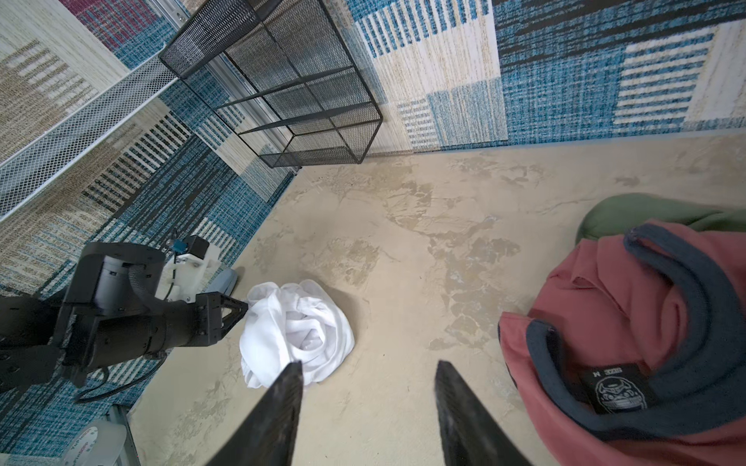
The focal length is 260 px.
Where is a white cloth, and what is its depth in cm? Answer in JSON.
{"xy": [299, 326], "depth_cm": 38.9}
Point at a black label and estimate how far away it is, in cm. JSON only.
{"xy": [617, 387], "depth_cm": 18.7}
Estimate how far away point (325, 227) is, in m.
0.583
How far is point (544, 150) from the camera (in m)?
0.416
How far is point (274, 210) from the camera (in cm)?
74.6
